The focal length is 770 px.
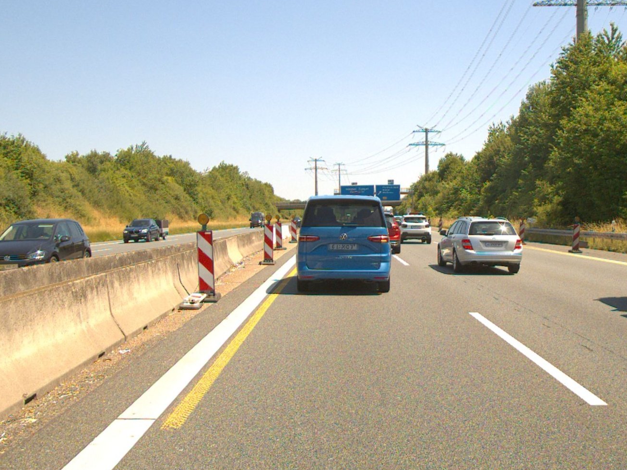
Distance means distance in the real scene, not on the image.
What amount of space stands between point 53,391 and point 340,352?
3.19 meters

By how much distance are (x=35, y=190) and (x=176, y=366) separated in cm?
6736

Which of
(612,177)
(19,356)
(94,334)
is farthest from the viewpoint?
(612,177)

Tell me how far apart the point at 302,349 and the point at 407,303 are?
478cm

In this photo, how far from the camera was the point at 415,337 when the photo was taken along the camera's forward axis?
977cm

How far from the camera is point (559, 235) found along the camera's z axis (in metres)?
45.7

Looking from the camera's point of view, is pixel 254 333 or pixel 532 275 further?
pixel 532 275

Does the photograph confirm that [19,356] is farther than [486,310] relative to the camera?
No

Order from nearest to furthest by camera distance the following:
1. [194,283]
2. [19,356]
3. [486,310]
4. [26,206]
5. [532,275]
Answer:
[19,356] → [486,310] → [194,283] → [532,275] → [26,206]

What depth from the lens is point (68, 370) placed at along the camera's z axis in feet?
24.1

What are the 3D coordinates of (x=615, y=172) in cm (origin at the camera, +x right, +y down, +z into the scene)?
(1921, -379, 4820)

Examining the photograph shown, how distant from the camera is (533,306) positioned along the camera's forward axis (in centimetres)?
1294

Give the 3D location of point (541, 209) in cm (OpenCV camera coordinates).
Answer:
(1667, -176, 5585)

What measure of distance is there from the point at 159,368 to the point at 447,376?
9.43 feet

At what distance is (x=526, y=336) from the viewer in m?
9.73

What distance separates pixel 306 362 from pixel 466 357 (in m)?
1.78

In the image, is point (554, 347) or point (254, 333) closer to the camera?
point (554, 347)

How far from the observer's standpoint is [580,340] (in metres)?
9.45

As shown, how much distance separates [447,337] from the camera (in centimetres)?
962

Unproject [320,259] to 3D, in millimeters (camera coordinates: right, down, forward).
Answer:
(138, 451, 14825)

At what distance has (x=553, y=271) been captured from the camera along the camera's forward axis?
68.6ft

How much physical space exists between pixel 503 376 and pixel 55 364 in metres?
4.16

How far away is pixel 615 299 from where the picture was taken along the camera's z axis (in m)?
13.9
